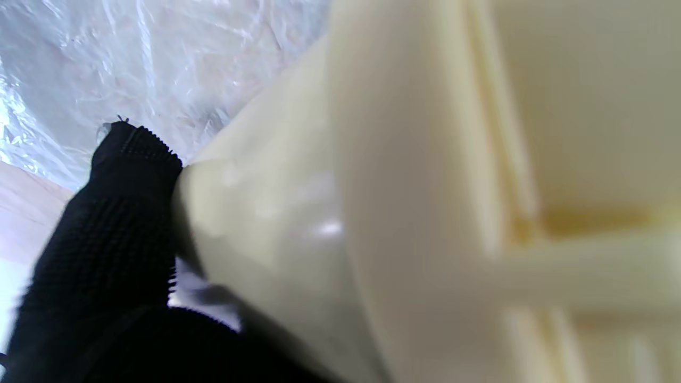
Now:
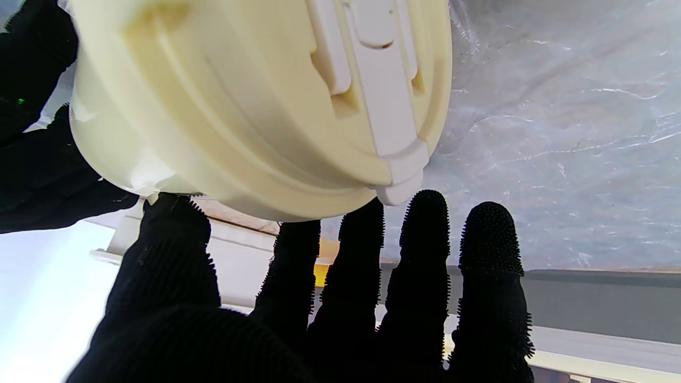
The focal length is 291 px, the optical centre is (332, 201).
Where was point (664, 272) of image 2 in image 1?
out of view
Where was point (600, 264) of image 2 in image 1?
out of view
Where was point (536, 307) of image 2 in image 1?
out of view
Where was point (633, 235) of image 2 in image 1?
out of view
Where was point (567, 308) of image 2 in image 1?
out of view
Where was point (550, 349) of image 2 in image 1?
out of view
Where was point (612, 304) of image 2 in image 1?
out of view
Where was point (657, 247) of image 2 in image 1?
out of view
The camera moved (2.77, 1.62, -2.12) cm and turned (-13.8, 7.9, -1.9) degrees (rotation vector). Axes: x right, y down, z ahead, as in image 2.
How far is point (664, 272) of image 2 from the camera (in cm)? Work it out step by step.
In image 1: out of view, so can't triangulate
Depth ≈ 34.5 cm
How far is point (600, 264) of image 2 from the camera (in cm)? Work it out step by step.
In image 1: out of view, so can't triangulate
Depth ≈ 36.1 cm
